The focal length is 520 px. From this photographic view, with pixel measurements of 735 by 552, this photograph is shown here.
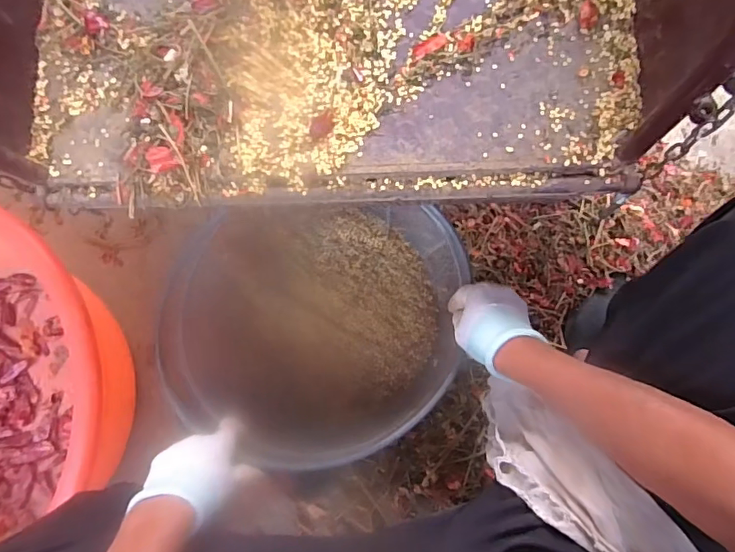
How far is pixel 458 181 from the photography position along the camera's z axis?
44.2cm

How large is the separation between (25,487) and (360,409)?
58.0cm

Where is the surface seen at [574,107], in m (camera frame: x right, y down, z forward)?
(0.177, -0.144, 0.433)

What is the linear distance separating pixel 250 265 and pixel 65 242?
13.88 inches

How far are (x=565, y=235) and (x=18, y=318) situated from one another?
36.37 inches

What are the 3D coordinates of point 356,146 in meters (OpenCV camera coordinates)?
(-0.009, -0.112, 0.449)

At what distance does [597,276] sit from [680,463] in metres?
0.467

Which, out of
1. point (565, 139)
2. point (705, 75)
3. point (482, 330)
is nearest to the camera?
point (705, 75)

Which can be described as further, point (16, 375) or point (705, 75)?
point (16, 375)

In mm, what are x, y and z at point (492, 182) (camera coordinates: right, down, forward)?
(108, -81, 439)

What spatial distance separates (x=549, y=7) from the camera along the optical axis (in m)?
0.445

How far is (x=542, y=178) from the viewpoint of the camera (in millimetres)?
434

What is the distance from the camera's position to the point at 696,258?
387 millimetres

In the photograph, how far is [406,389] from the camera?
0.718 m

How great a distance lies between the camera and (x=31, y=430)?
871mm

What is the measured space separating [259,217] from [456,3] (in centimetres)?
44.9

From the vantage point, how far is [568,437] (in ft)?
1.438

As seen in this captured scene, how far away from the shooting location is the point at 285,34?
0.467m

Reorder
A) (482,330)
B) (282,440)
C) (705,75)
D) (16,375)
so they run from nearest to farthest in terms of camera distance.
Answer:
1. (705,75)
2. (482,330)
3. (282,440)
4. (16,375)

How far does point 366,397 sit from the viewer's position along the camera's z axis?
0.732 metres

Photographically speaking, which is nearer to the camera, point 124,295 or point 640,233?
point 640,233

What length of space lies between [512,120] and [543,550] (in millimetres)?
355

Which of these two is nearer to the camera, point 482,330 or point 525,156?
point 525,156
